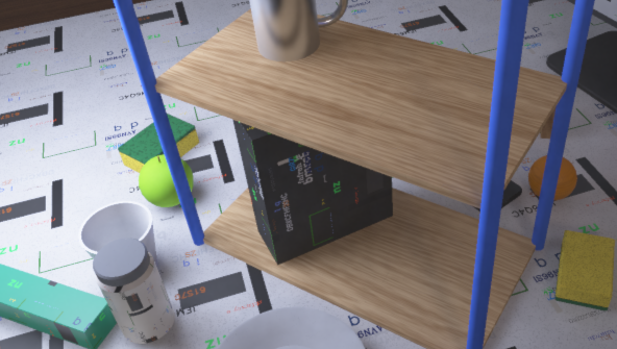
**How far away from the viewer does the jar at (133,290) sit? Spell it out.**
seventy centimetres

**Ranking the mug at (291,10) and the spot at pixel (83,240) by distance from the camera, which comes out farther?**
the spot at pixel (83,240)

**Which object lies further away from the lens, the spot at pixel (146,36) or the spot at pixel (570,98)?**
the spot at pixel (146,36)

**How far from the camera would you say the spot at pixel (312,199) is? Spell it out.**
seventy-eight centimetres

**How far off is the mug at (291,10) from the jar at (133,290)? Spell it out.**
thirty-three centimetres

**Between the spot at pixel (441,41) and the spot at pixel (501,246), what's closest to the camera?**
the spot at pixel (501,246)

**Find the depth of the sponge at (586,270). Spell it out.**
seventy-four centimetres

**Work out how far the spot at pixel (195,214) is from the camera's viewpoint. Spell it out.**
eighty-four centimetres

